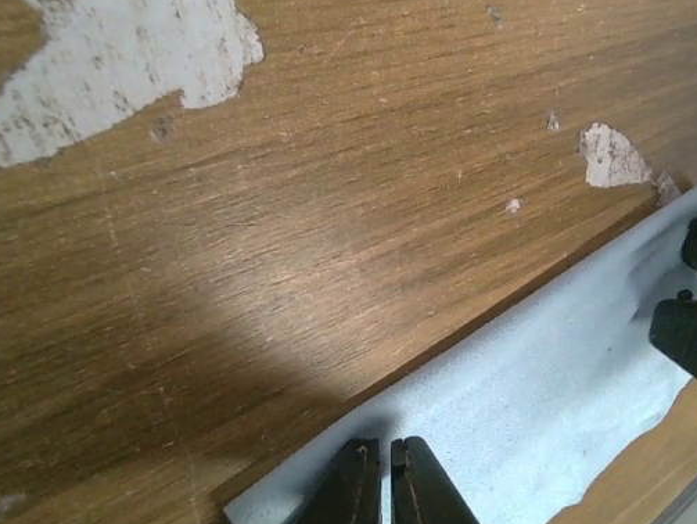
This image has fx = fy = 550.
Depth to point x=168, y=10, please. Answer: 63 millimetres
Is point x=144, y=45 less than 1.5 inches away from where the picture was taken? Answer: no
